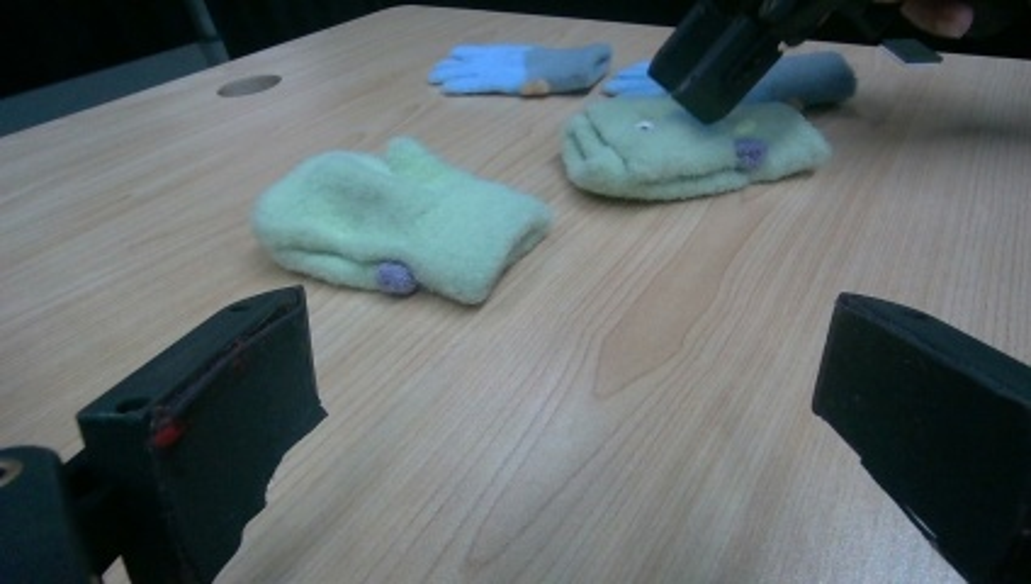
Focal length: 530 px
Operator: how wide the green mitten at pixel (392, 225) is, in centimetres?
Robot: About 11.2 cm
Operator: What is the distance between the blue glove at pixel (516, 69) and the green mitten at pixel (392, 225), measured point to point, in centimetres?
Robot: About 20.8 cm
